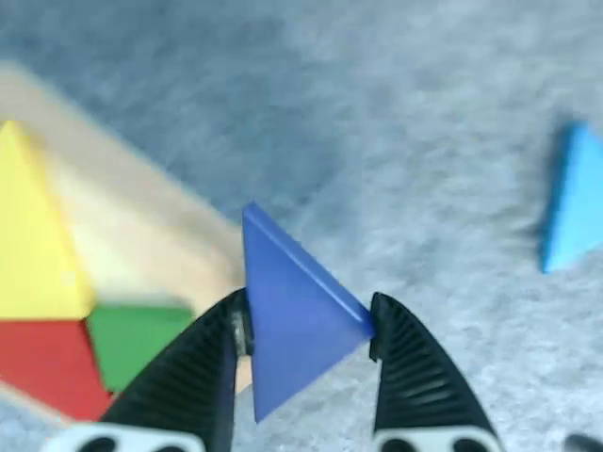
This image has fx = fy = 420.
Operator: So how far away from us is the point at <115, 354> in this picture?
Robot: 0.152 m
Operator: So how far away from us is the dark blue triangle at <294, 314> in this picture?
Robot: 0.111 m
Operator: So how far away from us is the point at <122, 247> in this picture?
Robot: 0.141 m
Operator: So how far away from us is the point at <267, 244> in this picture?
Robot: 0.105 m
Operator: So how far away from us is the point at <412, 188> in this picture?
Robot: 0.131 m
Operator: So how far away from us is the point at <429, 121> in this picture?
Robot: 0.122 m
